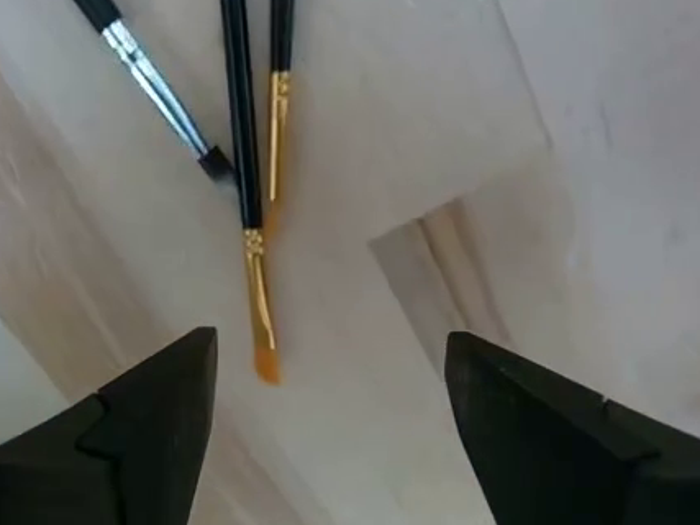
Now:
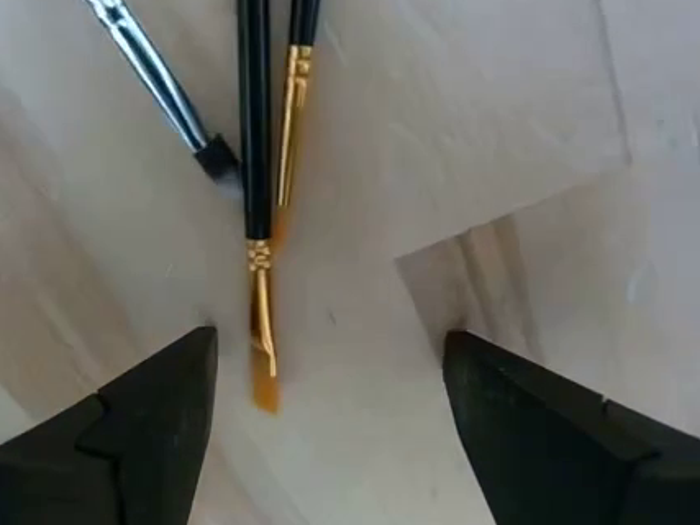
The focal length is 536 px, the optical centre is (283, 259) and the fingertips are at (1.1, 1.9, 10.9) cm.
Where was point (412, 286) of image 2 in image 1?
[384, 264]
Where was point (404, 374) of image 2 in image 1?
[386, 344]
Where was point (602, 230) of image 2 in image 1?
[540, 209]
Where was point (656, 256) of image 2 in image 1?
[587, 229]
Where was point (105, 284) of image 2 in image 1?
[131, 279]
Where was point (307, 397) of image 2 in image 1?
[305, 370]
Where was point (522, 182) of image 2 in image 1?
[465, 171]
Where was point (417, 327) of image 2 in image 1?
[392, 301]
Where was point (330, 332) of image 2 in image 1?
[320, 309]
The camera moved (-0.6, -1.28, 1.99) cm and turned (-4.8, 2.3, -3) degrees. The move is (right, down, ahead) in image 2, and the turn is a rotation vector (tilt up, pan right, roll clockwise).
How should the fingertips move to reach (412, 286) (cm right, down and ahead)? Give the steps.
Same point in image 1: (384, 264)
Lens distortion: small
Corrected for the turn = (384, 264) rotated by (4.8, -2.3, 3) degrees = (363, 224)
Shift in y = 224 - 286 = -62 px
Pixels from centre = 224 - 259 = -35 px
Depth = (focal length * move down - pixels from centre * move ahead) / shift = (536 * (-1.28) - (-35) * 1.99) / (-62) = (-686.08 - (-69.65)) / (-62) = -616.43 / (-62) = 9.9 cm
Right of the camera = (x - centre x) * depth / focal length = (412 - 283) * 9.9 / 536 = 2.4 cm
Down from the camera = (y - centre y) * depth / focal length = (286 - 259) * 9.9 / 536 = 0.5 cm
From the fingertips = (right, down, depth) - fingertips = (2.4, 0.5, 9.9) - (1.1, 1.9, 10.9) = (1.3, -1.4, -1.0) cm
If I closed now, would that point be between the fingertips? maybe
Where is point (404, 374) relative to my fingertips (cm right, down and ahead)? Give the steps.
Same point in image 1: (386, 344)
Lens distortion: small
Corrected for the turn = (386, 344) rotated by (4.8, -2.3, 3) degrees = (360, 303)
Shift in y = 303 - 374 = -71 px
Pixels from centre = 303 - 259 = 44 px
Depth = (focal length * move down - pixels from centre * move ahead) / shift = (536 * (-1.28) - 44 * 1.99) / (-71) = (-686.08 - 87.56) / (-71) = -773.64 / (-71) = 10.9 cm
Right of the camera = (x - centre x) * depth / focal length = (404 - 283) * 10.9 / 536 = 2.5 cm
Down from the camera = (y - centre y) * depth / focal length = (374 - 259) * 10.9 / 536 = 2.3 cm
From the fingertips = (right, down, depth) - fingertips = (2.5, 2.3, 10.9) - (1.1, 1.9, 10.9) = (1.4, 0.4, 0.0) cm
If I closed now, would that point be between the fingertips? yes
